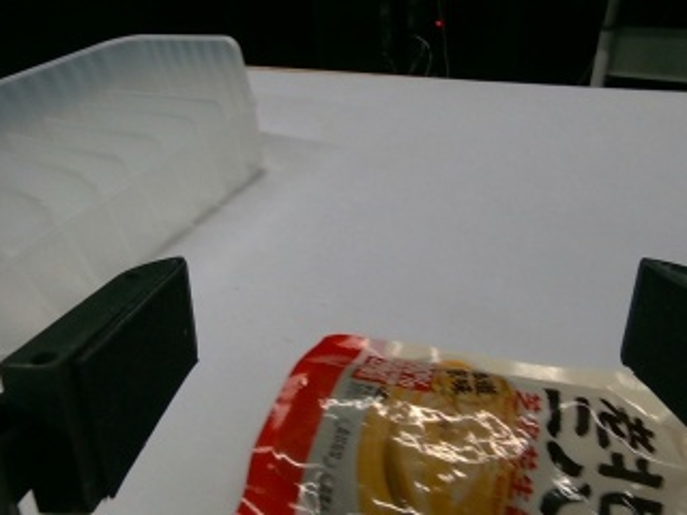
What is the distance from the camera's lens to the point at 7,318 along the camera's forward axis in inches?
8.92

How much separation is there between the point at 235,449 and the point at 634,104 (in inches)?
14.83

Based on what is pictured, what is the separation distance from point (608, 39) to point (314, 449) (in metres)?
1.550

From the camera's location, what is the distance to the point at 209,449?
186 mm

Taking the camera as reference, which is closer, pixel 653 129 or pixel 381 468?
pixel 381 468

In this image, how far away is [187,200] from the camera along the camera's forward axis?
0.979 feet

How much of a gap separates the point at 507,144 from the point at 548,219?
0.094 m

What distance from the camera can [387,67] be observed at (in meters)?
1.642

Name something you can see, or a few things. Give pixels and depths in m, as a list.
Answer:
- packet (471, 440): 0.147 m

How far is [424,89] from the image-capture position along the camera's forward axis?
0.439 metres

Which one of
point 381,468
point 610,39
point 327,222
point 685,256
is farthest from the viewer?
point 610,39

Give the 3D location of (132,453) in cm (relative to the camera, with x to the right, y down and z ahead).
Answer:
(-3.2, 3.0, 7.2)

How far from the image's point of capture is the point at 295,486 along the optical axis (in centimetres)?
14.7

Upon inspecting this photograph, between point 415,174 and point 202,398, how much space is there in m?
0.199

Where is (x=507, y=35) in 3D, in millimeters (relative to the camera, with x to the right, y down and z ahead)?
(543, -735, 1509)

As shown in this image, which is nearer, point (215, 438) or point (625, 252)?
point (215, 438)

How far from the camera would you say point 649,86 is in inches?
52.43

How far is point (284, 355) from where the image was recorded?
216 mm
